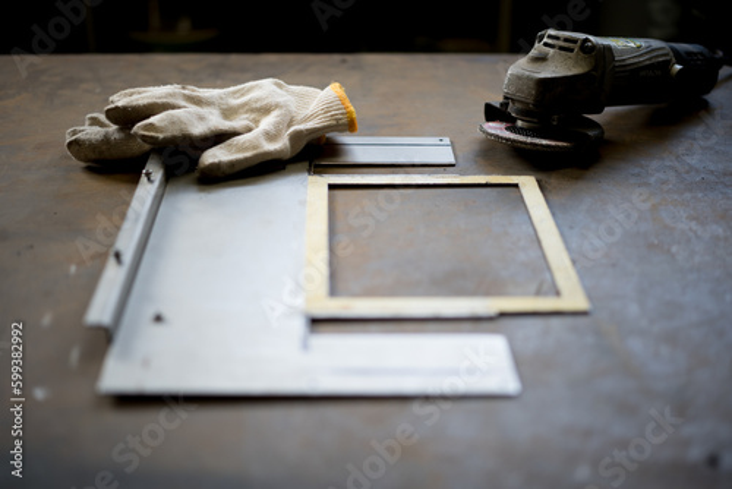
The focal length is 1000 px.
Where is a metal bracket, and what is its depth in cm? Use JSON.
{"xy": [128, 249], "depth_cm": 65.9}
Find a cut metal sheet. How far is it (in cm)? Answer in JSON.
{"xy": [261, 315], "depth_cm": 63.0}
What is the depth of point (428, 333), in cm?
62.8
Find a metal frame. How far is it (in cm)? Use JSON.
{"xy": [438, 303], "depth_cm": 64.6}
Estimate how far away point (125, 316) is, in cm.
62.5
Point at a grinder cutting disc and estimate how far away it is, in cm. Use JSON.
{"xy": [546, 136], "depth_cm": 81.4}
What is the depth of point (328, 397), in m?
0.584
